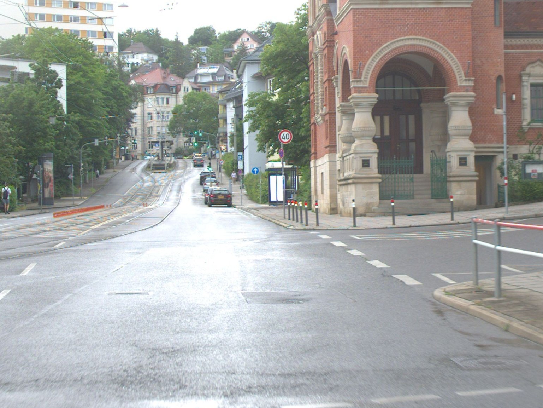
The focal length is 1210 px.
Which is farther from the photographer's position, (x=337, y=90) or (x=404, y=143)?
(x=337, y=90)

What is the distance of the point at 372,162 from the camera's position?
44957 millimetres

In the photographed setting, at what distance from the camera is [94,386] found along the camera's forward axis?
9.11 metres

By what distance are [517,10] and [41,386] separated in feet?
148

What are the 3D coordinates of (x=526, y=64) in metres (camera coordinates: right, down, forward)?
(10.37, -5.61, 49.35)

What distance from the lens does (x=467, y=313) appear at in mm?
14301

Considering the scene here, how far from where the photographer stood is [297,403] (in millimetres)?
8516

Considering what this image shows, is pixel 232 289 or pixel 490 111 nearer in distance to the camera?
pixel 232 289

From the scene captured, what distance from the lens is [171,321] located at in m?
13.6

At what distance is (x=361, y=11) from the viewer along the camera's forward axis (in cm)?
4519

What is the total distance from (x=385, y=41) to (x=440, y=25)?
6.99 feet

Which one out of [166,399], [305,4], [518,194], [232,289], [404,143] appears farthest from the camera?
[305,4]

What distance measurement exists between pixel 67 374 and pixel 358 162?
38.2m

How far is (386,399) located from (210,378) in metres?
1.65

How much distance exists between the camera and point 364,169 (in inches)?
1771

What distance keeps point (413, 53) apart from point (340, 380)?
4022cm

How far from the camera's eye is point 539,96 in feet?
162

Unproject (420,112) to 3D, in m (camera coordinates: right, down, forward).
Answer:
(6.05, -3.70, 49.30)

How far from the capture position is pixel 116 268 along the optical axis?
20.9 metres

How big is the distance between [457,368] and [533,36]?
41.2m

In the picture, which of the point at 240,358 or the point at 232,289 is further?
the point at 232,289

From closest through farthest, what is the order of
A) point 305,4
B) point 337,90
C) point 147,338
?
point 147,338 → point 337,90 → point 305,4

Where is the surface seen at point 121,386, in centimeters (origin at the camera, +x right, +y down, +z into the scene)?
(-114, 138, 921)
